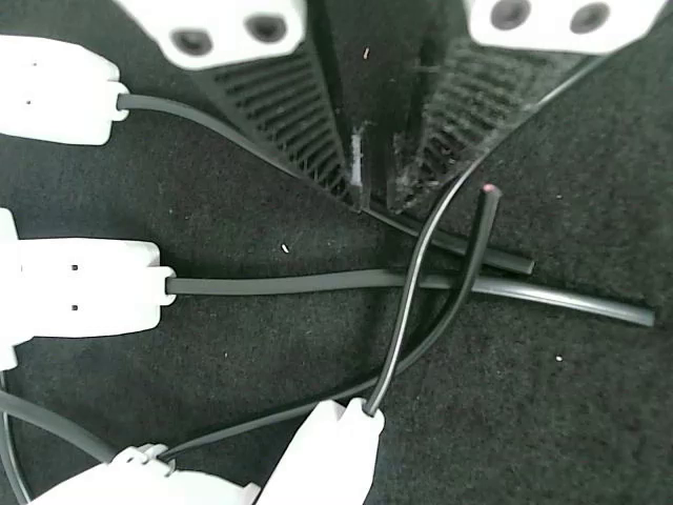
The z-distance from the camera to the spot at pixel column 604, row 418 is twelve centimetres.
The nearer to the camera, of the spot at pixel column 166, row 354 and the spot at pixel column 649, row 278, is the spot at pixel column 649, row 278.
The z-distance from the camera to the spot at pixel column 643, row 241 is twelve centimetres.
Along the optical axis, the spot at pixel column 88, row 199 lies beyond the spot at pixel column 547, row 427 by four centimetres.
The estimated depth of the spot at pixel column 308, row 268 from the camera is fourteen centimetres.
